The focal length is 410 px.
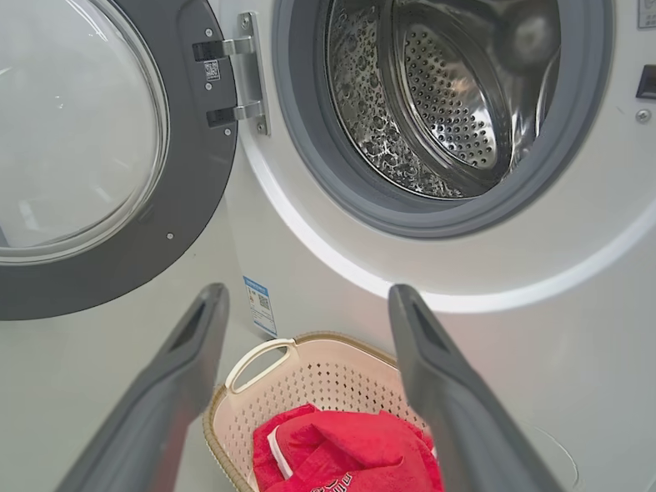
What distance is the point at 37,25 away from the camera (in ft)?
1.143

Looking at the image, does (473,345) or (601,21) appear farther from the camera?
(473,345)

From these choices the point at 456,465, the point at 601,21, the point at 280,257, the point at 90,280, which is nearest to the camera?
the point at 456,465

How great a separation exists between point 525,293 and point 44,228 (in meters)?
0.470

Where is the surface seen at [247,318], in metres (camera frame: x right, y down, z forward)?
(-0.168, 0.148, 0.821)

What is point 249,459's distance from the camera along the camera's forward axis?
482 mm

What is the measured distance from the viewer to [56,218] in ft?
1.320

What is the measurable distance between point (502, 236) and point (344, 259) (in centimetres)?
18.3

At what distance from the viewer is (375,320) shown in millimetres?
492

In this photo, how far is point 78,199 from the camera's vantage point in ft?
1.349

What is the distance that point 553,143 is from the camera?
0.327m

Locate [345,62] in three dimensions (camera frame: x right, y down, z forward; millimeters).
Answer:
(17, -199, 475)

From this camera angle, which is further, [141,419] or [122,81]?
[122,81]

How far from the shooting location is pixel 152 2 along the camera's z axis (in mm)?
401

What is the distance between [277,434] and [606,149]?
1.370 feet

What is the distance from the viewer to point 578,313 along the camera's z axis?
34.7 centimetres

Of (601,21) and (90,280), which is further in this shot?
(90,280)

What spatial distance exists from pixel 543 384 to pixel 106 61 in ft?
1.695

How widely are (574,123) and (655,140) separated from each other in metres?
0.050

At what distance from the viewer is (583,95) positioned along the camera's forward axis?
303 mm

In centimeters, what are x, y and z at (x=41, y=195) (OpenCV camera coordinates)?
(-28.5, -5.1, 38.7)

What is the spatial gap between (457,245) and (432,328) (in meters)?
0.337

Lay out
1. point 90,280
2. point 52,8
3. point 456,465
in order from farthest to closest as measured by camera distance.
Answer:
point 90,280
point 52,8
point 456,465
